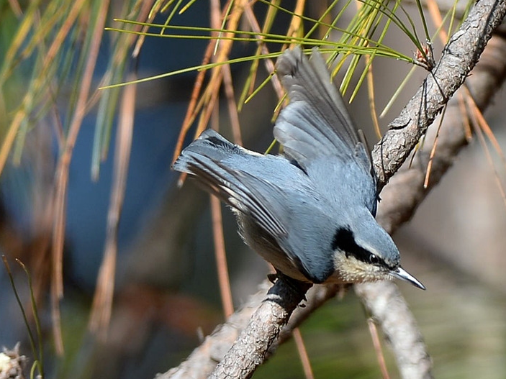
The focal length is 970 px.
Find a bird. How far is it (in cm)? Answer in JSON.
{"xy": [304, 185], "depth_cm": 34.6}
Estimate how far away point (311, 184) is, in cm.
34.8
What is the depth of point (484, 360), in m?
0.513
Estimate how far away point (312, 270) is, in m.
0.326
